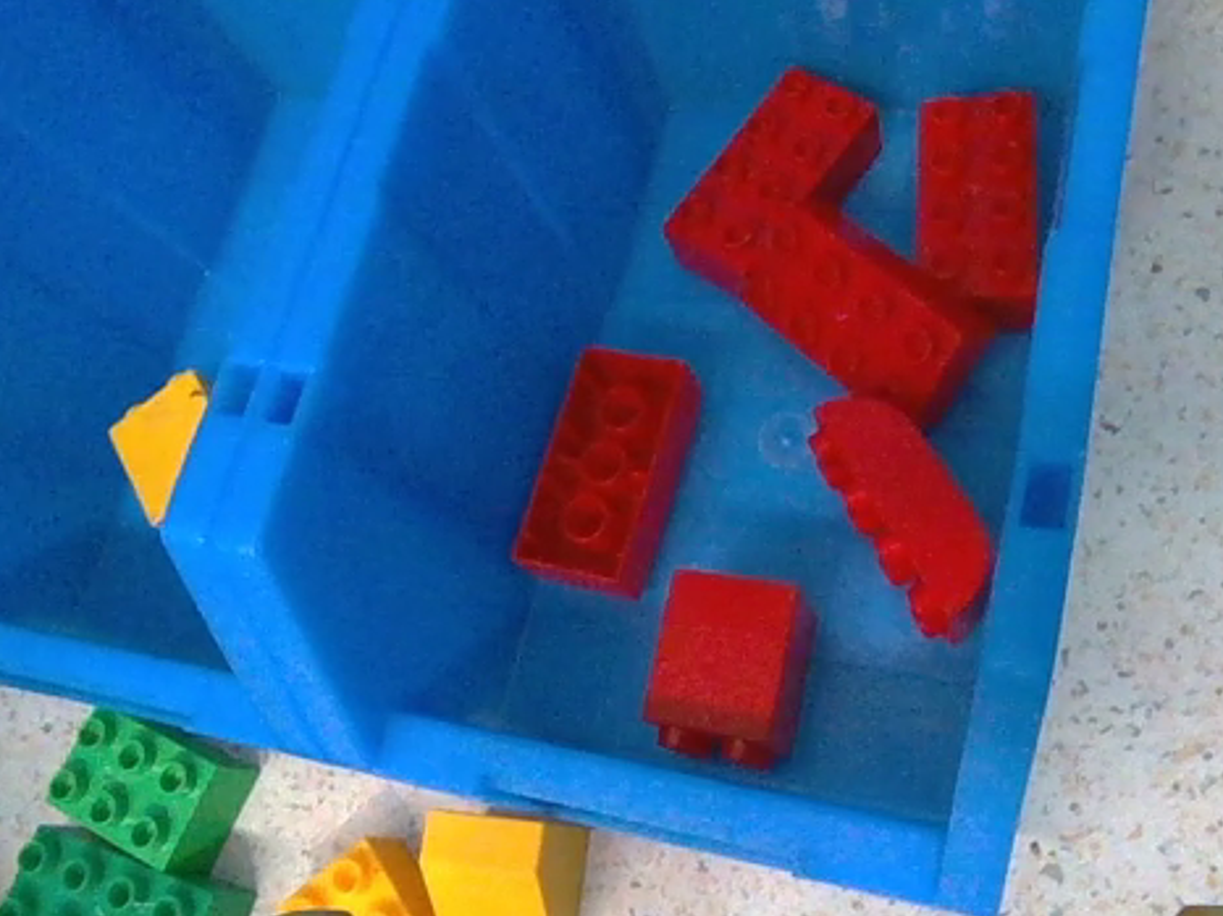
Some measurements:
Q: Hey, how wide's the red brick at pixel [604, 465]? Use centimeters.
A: 4 cm
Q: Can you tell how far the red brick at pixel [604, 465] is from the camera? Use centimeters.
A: 28 cm
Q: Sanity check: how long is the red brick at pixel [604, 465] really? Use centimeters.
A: 7 cm
